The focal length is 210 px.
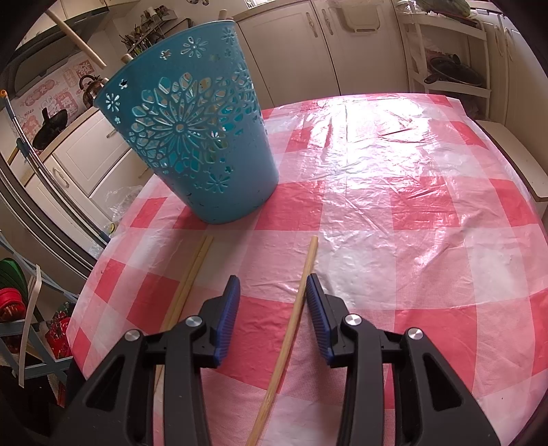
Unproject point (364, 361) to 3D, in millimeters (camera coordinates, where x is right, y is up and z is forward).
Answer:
(30, -44, 56)

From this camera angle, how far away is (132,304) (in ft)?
0.56

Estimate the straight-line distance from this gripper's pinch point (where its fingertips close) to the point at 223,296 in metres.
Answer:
0.04

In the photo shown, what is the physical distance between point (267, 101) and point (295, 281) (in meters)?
1.16

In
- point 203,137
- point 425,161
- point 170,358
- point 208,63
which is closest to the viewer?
point 170,358

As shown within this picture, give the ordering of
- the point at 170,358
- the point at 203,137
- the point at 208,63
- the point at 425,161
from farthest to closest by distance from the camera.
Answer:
the point at 425,161, the point at 203,137, the point at 208,63, the point at 170,358

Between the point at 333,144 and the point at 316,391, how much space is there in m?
0.23

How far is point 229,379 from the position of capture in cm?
10.4

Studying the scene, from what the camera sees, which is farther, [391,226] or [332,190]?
[332,190]

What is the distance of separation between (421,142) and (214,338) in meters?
0.25

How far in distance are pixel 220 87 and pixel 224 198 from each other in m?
0.09

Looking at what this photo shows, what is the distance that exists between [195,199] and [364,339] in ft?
0.53

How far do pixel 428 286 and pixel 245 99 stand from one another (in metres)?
0.18

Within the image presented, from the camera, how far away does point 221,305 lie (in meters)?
0.09

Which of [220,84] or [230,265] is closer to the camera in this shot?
[220,84]

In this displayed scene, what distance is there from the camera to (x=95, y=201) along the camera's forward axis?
0.79 meters

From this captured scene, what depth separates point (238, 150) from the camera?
0.492 feet

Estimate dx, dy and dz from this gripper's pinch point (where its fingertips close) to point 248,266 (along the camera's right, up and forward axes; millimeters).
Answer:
(-21, 9, 27)

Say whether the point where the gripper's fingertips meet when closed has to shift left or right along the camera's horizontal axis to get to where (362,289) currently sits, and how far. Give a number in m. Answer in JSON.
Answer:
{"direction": "right", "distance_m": 0.052}

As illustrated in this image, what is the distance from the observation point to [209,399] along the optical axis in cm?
9.7

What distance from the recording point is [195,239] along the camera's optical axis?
197 millimetres

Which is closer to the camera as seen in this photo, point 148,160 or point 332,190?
point 148,160

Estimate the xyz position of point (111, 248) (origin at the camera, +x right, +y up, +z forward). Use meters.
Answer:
(-0.247, -0.028, 0.249)

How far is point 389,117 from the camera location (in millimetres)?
216

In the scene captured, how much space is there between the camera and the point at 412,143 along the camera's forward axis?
0.574ft

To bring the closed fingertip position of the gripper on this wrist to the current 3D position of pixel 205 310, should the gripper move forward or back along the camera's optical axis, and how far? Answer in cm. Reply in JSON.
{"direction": "back", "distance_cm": 3.9}

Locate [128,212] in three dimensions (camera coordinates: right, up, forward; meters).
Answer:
(-0.241, 0.028, 0.288)
